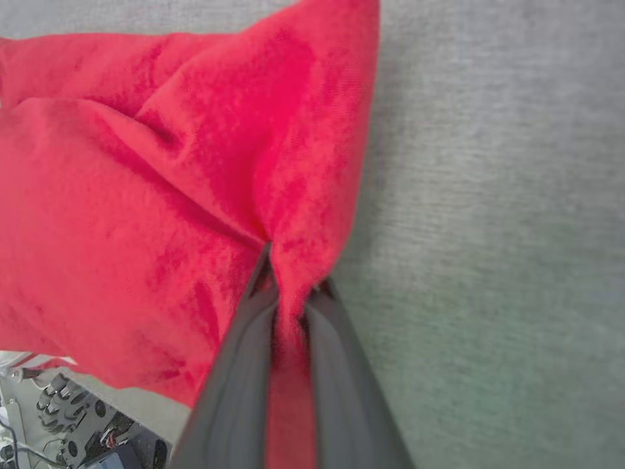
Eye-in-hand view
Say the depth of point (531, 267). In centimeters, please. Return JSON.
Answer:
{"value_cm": 9.8}
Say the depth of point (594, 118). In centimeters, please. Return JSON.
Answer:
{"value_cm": 9.1}
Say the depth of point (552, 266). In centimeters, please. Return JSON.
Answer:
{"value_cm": 9.6}
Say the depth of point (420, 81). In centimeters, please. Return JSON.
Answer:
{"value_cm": 10.4}
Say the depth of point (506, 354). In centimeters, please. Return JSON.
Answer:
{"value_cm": 10.1}
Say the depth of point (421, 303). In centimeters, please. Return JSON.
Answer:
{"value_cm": 10.8}
